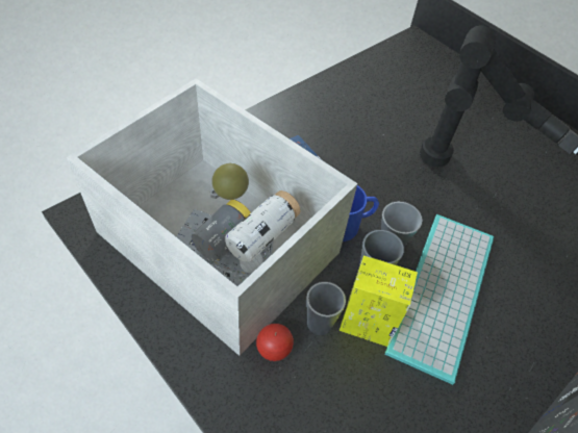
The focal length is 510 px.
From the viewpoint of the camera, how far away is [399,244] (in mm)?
960

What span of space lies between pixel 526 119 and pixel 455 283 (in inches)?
16.33

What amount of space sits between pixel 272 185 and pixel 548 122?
0.616 meters

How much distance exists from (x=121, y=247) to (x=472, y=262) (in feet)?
2.323

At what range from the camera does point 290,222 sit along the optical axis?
931 mm

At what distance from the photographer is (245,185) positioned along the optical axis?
3.085ft

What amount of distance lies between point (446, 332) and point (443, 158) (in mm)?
444

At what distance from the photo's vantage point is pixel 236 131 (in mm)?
1031

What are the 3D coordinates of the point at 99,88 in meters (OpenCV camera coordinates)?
(-0.909, -0.611, 2.506)

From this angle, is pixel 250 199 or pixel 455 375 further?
pixel 250 199

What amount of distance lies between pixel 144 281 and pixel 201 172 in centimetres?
29.8

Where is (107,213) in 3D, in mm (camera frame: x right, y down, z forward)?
(-324, -4, 930)

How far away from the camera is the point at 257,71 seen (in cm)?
267.1

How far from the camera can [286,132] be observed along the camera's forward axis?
4.188 feet

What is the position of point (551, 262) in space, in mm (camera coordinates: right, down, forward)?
(563, 99, 1091)

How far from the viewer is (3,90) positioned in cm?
245.5

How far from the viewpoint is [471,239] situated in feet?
3.585

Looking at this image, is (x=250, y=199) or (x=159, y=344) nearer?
(x=159, y=344)

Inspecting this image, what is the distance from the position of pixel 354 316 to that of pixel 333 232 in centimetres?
15.9

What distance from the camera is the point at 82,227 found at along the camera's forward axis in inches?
42.02
